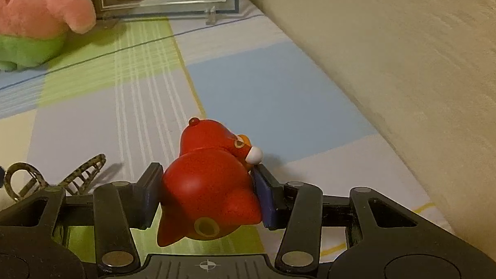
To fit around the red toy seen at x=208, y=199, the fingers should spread 4 centimetres.
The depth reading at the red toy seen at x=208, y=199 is 11 centimetres.
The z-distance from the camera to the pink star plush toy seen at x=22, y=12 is 32 centimetres.
